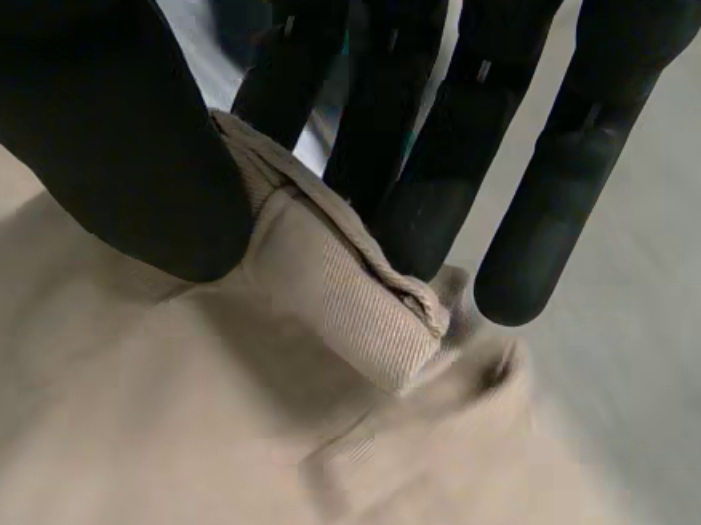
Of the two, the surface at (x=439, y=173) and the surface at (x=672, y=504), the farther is the surface at (x=672, y=504).
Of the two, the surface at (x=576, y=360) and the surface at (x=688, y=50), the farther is the surface at (x=688, y=50).
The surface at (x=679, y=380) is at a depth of 58.6 centimetres.
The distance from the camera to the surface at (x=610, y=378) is 61.3 centimetres.
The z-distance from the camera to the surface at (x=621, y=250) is 66.7 centimetres.
